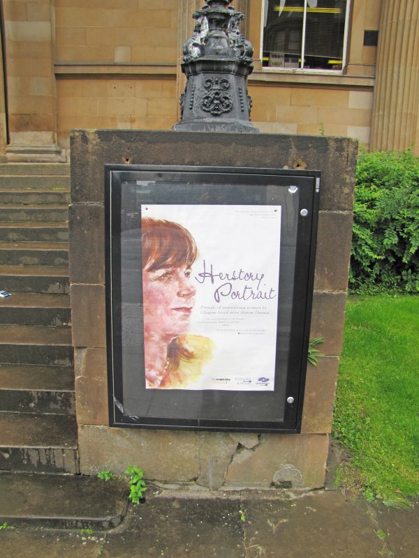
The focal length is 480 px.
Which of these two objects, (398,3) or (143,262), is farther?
(398,3)

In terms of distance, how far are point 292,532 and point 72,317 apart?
1.84 metres

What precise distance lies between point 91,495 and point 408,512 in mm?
1981

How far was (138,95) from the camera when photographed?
9.59m

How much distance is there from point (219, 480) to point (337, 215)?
1.88 m

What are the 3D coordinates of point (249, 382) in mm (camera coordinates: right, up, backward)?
(250, -645, -2967)

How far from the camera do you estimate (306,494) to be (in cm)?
314

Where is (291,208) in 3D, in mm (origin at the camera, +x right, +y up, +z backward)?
(471, 407, -2736)

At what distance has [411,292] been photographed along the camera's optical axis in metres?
6.39

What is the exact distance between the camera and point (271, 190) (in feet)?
8.91

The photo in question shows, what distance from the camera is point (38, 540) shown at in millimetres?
2705

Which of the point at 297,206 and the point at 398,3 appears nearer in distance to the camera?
the point at 297,206

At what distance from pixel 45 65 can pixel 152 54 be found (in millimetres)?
2096

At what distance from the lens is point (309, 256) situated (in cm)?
281

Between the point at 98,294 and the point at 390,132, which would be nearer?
the point at 98,294

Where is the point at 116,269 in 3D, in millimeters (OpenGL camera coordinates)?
(-554, 56, -2836)

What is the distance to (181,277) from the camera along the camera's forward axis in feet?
9.27

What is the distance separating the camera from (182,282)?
283 cm

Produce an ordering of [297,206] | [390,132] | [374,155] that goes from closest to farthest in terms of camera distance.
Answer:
[297,206] → [374,155] → [390,132]

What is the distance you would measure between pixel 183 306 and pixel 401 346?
268 centimetres

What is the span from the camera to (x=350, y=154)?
274 cm

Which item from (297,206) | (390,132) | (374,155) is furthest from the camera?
(390,132)

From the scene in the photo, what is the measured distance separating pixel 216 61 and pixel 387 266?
433 cm
